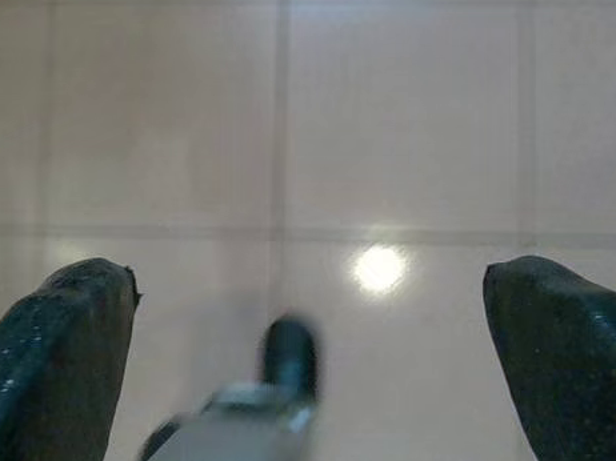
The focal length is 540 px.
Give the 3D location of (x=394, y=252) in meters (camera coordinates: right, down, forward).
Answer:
(0.097, 0.026, 0.616)

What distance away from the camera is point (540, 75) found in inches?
24.88

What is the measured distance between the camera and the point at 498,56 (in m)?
0.63

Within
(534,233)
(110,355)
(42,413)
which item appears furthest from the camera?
(534,233)

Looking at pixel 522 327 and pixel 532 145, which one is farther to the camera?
pixel 532 145

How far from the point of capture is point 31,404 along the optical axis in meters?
0.06

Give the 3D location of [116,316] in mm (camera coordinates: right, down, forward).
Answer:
(-32, 14, 88)

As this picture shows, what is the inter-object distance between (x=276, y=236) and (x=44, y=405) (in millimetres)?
565

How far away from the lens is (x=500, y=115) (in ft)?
2.05

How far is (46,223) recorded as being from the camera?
2.119ft

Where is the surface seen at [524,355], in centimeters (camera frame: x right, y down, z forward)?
(3.5, 2.0, 8.7)

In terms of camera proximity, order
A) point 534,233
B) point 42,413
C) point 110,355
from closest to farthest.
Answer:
point 42,413
point 110,355
point 534,233

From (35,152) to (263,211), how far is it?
0.978 ft

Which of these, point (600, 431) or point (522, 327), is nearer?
point (600, 431)

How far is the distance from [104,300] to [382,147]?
0.57 metres

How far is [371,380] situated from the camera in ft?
1.97

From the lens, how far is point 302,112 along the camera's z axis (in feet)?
2.10

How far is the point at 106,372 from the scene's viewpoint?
83 mm

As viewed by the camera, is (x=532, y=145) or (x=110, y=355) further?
(x=532, y=145)

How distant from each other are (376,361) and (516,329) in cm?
53.2

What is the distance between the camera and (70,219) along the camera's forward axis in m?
0.64

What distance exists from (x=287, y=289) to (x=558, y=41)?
1.387 feet

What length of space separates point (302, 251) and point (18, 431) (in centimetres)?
56.4
